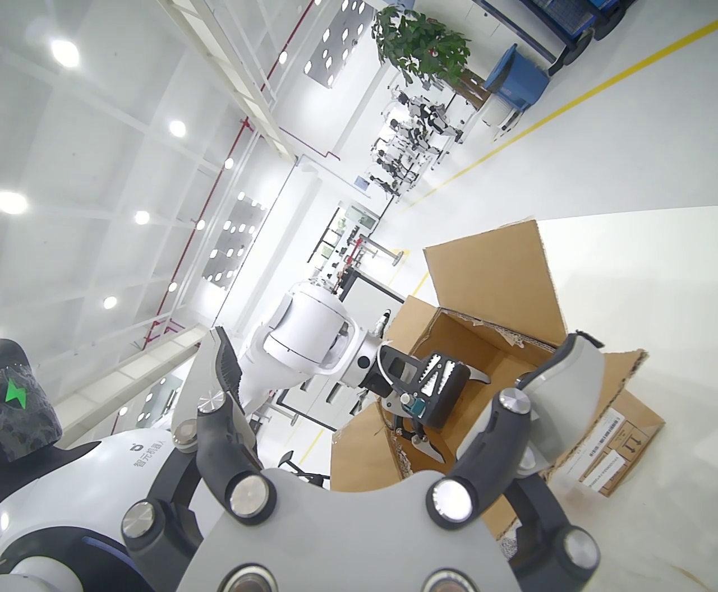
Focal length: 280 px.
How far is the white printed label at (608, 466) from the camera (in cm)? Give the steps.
Physical size ≈ 4.9 cm
Edges: (589, 487), (620, 455)
Apparent size = √((620 − 589)² + (487 − 455)²) = 45 px
Distance = focal length × physical size / apparent size = 280 × 4.9 / 45 = 30.5 cm
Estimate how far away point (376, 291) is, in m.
1.103
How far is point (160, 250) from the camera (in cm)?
377.1
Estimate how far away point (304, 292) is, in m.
0.328
